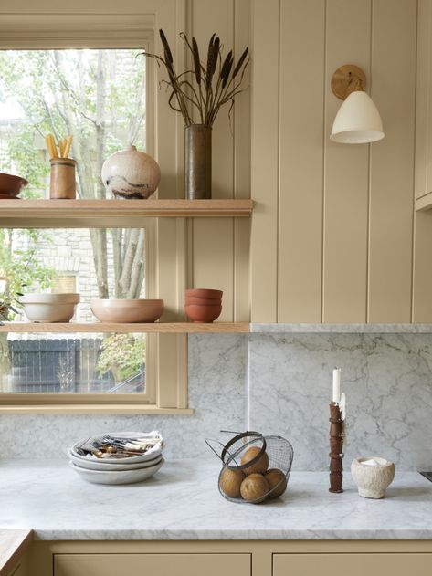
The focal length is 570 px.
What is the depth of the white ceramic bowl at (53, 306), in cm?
202.3
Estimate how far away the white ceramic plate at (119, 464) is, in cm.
189.8
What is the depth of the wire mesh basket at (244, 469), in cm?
180.2
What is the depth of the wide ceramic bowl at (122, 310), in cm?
200.6
